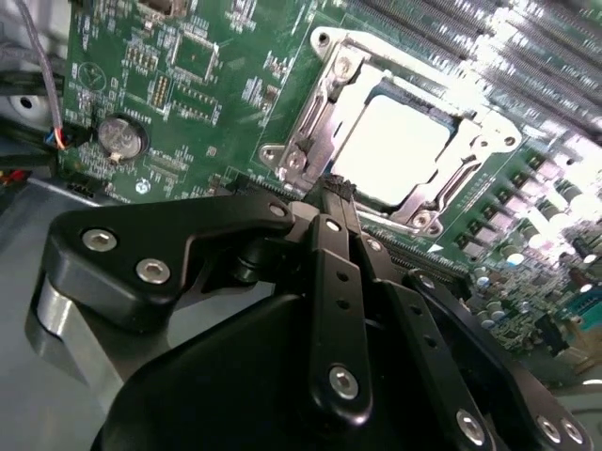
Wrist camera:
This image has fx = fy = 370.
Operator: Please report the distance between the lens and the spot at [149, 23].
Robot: Approx. 0.150 m.
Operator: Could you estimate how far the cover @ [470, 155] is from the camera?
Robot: Approx. 0.168 m.
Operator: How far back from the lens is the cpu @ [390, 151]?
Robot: Approx. 0.165 m.
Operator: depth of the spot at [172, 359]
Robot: Approx. 0.063 m.
